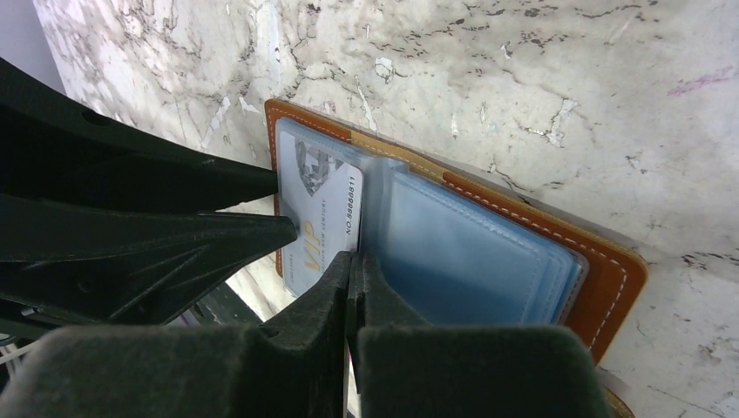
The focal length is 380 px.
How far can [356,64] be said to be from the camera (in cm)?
13.2

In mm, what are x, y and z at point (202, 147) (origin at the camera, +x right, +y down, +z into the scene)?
(-115, -43, 254)

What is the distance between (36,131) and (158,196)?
4.8cm

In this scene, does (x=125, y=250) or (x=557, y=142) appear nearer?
(x=557, y=142)

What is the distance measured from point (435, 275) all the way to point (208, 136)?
0.605 ft

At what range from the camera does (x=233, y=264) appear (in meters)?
0.17

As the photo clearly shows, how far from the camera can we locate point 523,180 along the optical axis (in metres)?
0.10

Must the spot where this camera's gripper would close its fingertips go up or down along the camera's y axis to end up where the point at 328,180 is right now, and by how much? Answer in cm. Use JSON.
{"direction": "up", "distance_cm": 3.0}

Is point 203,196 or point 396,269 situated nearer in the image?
point 396,269

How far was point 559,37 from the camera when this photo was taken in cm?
8.6

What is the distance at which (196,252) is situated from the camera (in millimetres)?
153

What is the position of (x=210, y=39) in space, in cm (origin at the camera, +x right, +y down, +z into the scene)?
(-8.5, -9.0, 19.6)

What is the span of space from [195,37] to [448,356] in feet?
0.75

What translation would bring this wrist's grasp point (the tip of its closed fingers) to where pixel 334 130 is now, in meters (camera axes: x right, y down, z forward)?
(-0.008, -0.051, 0.001)

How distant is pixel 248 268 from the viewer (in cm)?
27.7

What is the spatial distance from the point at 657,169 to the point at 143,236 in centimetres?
15.1

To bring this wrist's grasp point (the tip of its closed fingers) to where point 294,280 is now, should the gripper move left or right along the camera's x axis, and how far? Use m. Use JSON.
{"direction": "left", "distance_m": 0.034}

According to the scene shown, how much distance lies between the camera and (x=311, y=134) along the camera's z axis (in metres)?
0.15

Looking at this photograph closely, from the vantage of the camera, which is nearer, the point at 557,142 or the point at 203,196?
the point at 557,142

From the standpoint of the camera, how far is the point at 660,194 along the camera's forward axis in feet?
0.28

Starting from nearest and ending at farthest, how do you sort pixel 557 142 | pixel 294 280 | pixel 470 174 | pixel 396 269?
pixel 557 142 < pixel 470 174 < pixel 396 269 < pixel 294 280

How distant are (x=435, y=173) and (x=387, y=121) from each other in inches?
1.02

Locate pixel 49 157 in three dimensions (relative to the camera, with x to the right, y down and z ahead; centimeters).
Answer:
(-11.6, -2.0, 13.4)

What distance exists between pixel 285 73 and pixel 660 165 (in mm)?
138

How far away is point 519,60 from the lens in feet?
0.31

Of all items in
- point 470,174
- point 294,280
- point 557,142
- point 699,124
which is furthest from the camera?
point 294,280

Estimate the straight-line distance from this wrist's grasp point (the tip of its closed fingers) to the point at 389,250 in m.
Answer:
0.02
